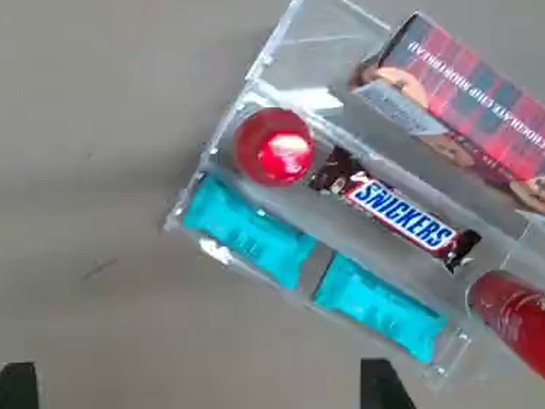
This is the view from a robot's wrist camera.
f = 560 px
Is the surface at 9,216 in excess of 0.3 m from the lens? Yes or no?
Yes.
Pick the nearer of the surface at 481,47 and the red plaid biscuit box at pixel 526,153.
The red plaid biscuit box at pixel 526,153.
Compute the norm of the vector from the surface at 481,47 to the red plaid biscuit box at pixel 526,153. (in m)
0.264 m.
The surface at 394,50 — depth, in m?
0.304 m.
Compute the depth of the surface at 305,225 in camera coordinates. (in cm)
54.6 cm.
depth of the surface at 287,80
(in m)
0.433 m.
